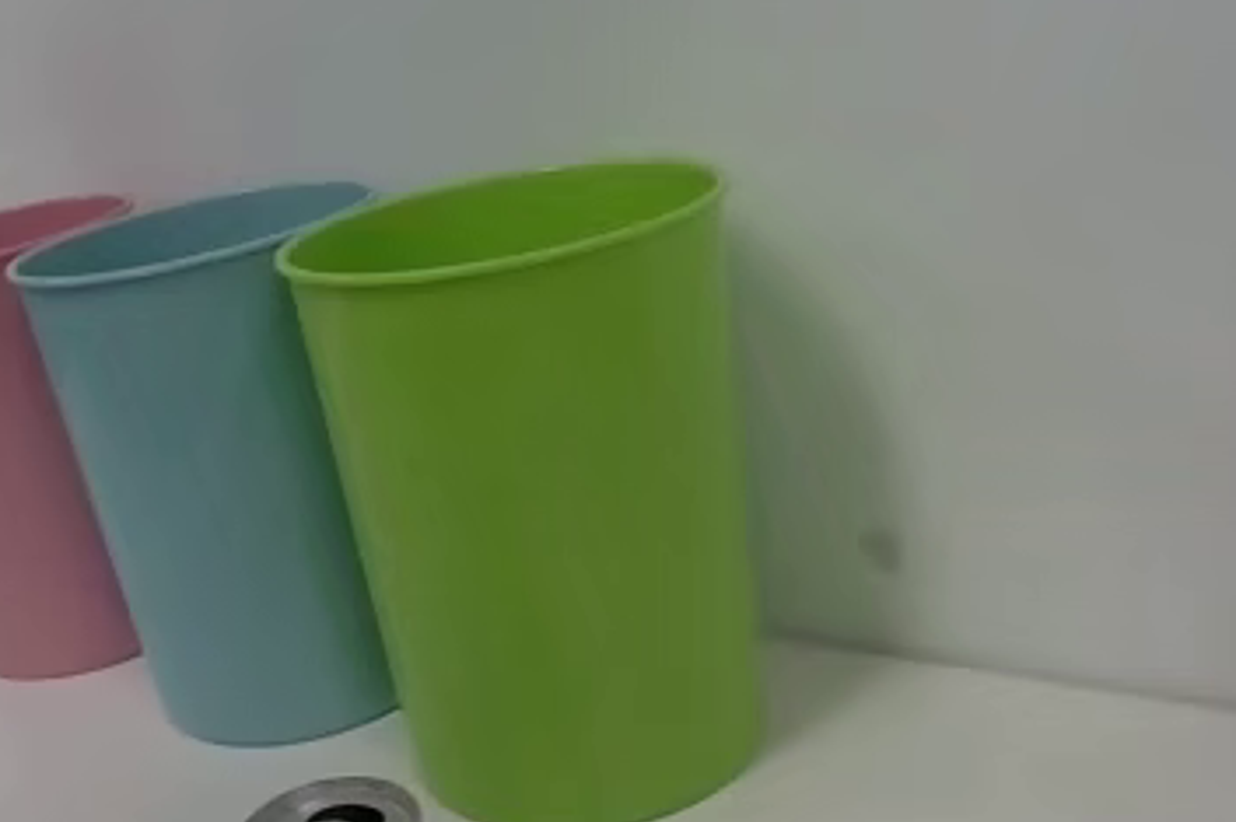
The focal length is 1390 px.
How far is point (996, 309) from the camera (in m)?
0.506
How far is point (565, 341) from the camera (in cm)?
43.9
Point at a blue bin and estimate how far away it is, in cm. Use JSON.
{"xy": [183, 383], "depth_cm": 54.3}
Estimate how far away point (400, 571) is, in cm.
50.2
